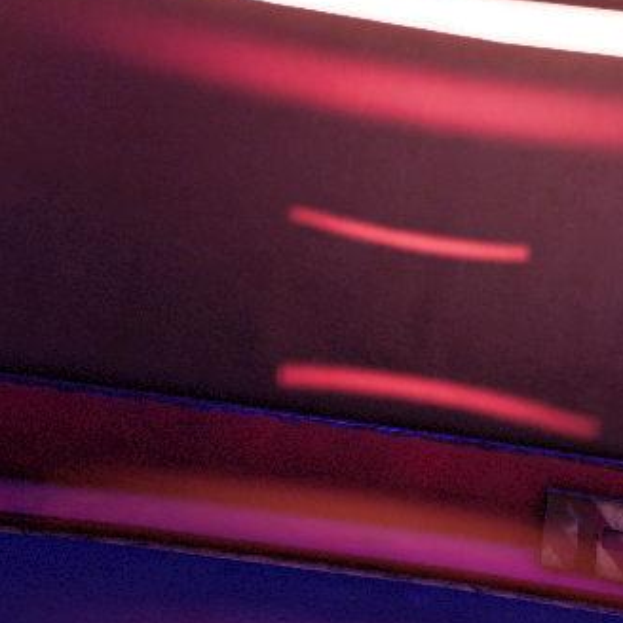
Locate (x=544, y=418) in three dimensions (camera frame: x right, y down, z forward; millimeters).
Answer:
(3527, 1617, 8665)

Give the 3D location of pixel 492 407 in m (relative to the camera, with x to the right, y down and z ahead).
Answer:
(2.78, 1.45, 8.85)

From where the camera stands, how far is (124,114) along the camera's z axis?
9.89 meters

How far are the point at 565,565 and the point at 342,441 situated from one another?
3304 millimetres

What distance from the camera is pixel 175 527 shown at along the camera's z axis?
7256 mm

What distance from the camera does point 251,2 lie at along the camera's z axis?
9.92 metres

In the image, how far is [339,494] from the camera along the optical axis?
8512mm

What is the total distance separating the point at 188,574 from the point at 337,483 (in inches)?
110

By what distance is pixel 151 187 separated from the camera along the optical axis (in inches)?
385

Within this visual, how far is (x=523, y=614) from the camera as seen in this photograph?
5.83m

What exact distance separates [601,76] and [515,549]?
23.9 feet

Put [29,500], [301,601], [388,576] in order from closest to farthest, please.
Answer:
1. [301,601]
2. [388,576]
3. [29,500]

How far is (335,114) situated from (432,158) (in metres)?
1.68

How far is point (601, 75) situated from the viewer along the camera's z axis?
9004mm

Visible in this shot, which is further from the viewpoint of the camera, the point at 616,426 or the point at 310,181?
the point at 310,181

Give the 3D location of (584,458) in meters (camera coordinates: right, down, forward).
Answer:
(3.84, 2.07, 7.98)

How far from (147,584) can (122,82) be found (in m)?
7.33

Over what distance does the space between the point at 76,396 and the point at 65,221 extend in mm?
2636

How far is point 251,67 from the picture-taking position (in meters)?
9.91

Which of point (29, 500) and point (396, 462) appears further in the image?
point (396, 462)

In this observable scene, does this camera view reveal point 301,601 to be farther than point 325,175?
No

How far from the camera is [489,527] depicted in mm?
8142

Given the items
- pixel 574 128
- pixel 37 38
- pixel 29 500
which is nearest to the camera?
pixel 29 500
